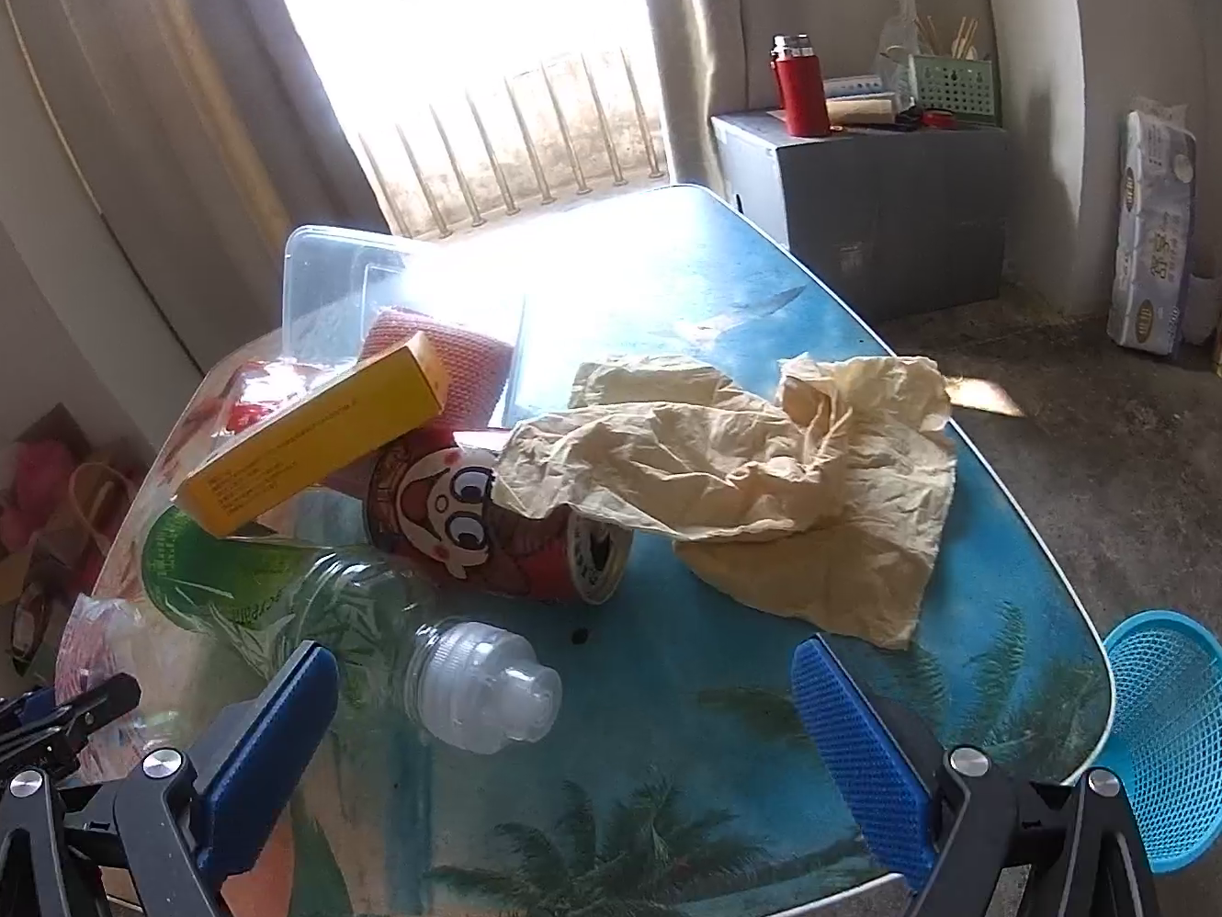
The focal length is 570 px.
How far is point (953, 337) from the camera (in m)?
0.915
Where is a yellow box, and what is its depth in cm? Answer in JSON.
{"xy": [394, 390], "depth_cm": 20.5}
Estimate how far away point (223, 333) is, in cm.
114.7
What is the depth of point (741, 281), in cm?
35.5
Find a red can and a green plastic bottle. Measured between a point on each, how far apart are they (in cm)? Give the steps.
Red can: at (430, 510), depth: about 19.6 cm
Green plastic bottle: at (471, 680), depth: about 15.6 cm
Offset across the image: about 5.2 cm
Depth offset = 19.6 - 15.6 = 4.0 cm
Distance = sqrt(offset across the image^2 + depth offset^2) = sqrt(5.2^2 + 4.0^2) = 6.6 cm
